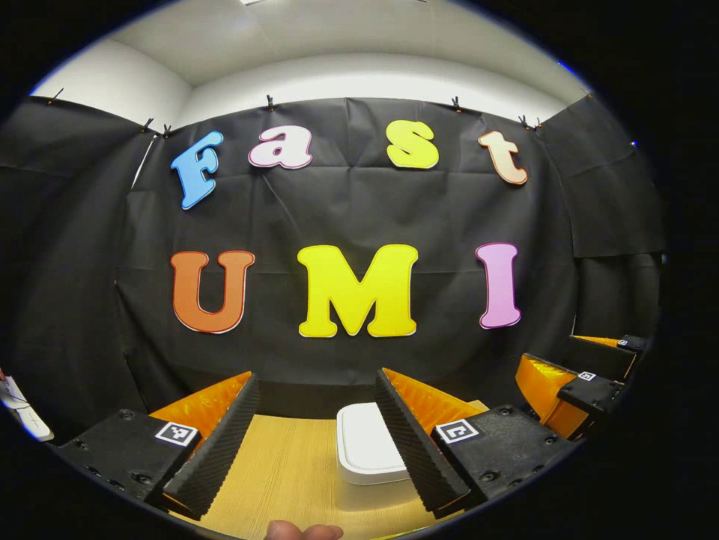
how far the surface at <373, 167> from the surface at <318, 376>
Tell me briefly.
About 28.7 in.

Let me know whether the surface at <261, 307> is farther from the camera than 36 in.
nope

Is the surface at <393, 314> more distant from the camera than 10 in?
yep

